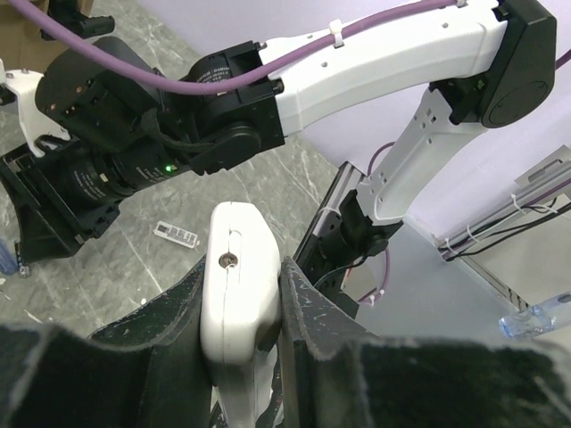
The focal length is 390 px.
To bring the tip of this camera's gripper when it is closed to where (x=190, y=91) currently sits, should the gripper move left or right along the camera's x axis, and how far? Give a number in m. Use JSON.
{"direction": "left", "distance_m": 0.053}

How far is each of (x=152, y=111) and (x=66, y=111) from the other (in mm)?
54

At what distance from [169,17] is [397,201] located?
0.646 meters

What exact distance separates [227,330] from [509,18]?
12.31 inches

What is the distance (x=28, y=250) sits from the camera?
35.7 cm

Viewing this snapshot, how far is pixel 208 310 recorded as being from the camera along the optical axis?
0.094 meters

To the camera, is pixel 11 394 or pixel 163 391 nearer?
pixel 11 394

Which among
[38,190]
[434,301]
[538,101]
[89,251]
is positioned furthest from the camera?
[434,301]

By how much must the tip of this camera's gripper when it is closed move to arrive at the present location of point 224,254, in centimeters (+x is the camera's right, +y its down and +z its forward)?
(-0.3, -0.8, -4.7)

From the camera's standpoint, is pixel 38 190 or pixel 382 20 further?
pixel 38 190

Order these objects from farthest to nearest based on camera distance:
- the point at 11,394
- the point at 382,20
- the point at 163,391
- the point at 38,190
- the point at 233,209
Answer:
the point at 38,190 > the point at 382,20 > the point at 233,209 > the point at 163,391 > the point at 11,394

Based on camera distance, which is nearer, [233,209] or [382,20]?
[233,209]

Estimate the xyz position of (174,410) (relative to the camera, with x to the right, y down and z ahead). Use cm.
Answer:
(-2.0, 3.5, 6.6)

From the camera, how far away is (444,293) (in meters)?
0.796

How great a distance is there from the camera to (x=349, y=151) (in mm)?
860

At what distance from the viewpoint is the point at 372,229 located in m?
0.541

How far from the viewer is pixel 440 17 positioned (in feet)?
0.949

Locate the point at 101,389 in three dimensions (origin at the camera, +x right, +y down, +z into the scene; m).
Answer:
(-0.022, 0.021, 0.044)

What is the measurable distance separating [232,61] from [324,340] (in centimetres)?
26.6

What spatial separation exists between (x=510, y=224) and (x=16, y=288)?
834mm

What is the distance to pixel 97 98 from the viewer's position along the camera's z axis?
24.4 cm

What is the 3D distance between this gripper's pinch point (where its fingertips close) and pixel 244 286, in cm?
5.3

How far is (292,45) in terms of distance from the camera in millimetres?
294

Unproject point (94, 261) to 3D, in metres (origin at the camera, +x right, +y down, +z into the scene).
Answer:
(-0.221, 0.055, 0.433)

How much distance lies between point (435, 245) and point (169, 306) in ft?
2.868

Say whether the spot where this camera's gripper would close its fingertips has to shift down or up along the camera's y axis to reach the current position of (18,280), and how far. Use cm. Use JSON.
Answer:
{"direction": "down", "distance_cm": 5.0}

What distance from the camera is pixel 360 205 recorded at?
54.4 centimetres
